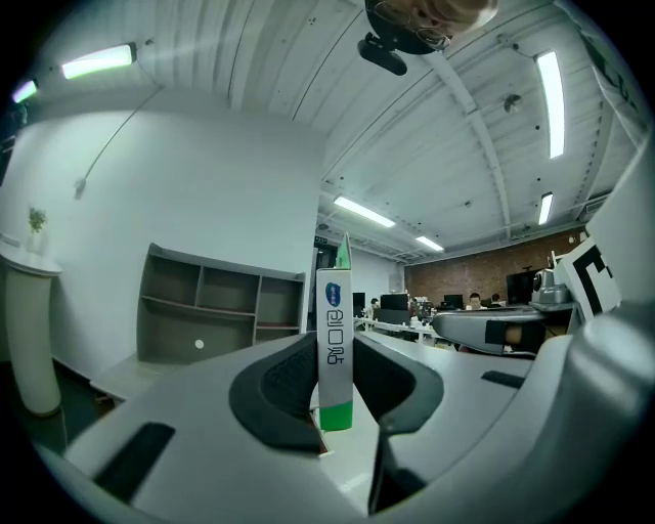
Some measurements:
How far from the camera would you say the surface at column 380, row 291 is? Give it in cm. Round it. 476 cm
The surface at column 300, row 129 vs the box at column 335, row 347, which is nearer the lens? the box at column 335, row 347
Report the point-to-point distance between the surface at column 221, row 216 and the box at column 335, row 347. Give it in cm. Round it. 101 cm
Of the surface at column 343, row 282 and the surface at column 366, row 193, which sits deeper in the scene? the surface at column 366, row 193
